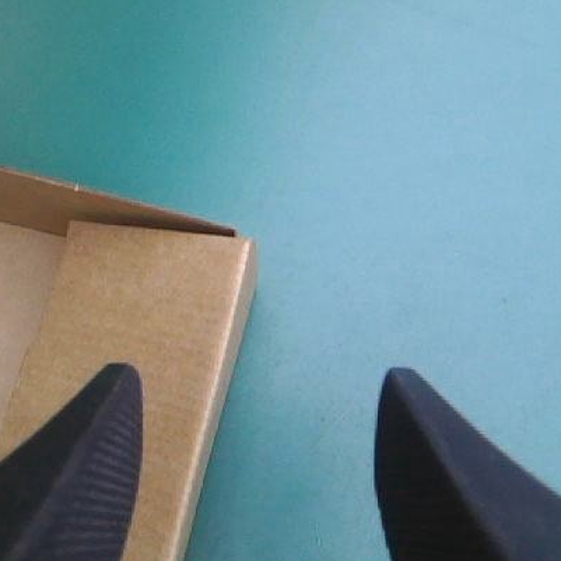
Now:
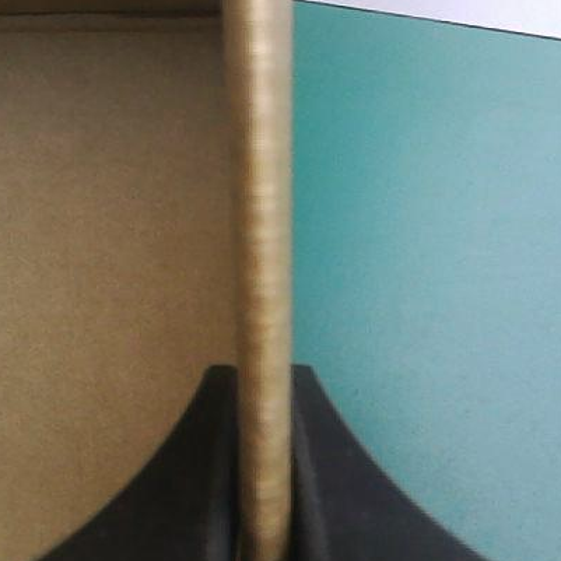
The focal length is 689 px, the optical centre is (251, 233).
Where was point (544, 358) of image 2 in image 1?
[352, 223]
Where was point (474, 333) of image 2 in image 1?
[293, 199]
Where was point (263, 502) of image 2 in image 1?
moved
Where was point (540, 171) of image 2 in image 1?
[368, 47]
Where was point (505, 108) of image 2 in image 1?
out of view
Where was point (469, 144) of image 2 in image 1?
[305, 15]
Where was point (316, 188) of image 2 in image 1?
[153, 48]
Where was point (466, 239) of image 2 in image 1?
[294, 110]
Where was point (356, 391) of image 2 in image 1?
hidden
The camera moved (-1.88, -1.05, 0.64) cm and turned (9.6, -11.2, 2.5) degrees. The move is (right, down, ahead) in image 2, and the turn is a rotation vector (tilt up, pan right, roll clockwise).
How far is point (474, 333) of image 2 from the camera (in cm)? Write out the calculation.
Match in image 1: (293, 199)
Lens distortion: small
Corrected for the turn = (293, 199) rotated by (-9.6, 11.2, -2.5) degrees = (434, 311)
Parallax in x = 434 − 474 = -40 px
Pixels from centre = 434 − 251 = 183 px
Depth = (focal length × move right − pixels from centre × move ahead) ÷ parallax = (689 × (-1.88) − 183 × 0.64) ÷ (-40) = (-1295.32 − 117.12) ÷ (-40) = -1412.44 ÷ (-40) = 35.3 cm
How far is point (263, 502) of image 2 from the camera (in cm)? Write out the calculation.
Match in image 1: it moved, so can't triangulate
Depth ≈ 8.1 cm
